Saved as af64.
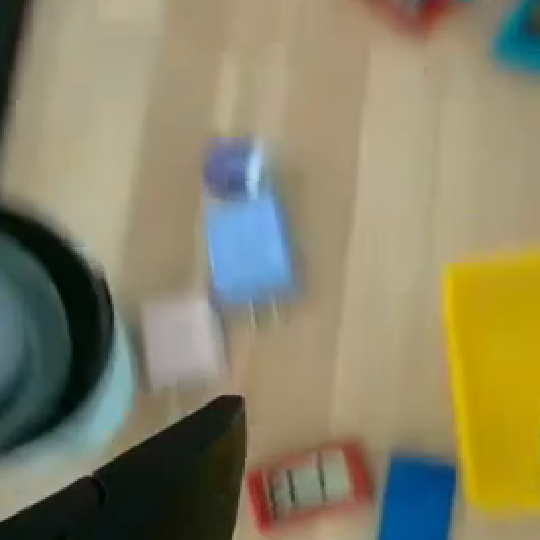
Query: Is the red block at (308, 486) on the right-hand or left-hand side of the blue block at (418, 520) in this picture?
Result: Left
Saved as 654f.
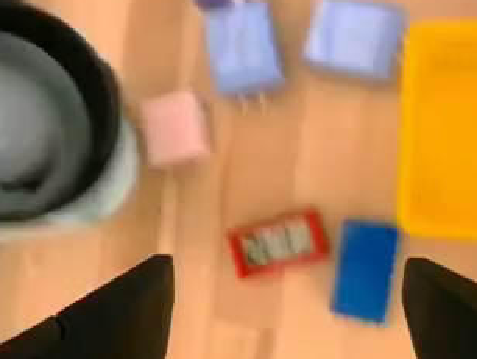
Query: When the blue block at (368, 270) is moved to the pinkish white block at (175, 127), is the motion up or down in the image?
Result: Up
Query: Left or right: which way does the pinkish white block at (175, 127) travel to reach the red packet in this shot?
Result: Right
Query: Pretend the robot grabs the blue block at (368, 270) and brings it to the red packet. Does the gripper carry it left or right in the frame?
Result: Left
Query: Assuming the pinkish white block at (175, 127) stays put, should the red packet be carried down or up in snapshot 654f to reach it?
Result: Up
